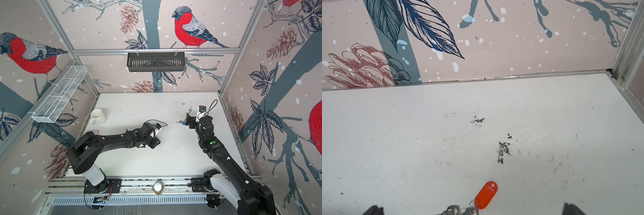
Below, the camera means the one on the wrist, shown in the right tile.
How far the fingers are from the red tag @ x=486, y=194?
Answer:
9.5 inches
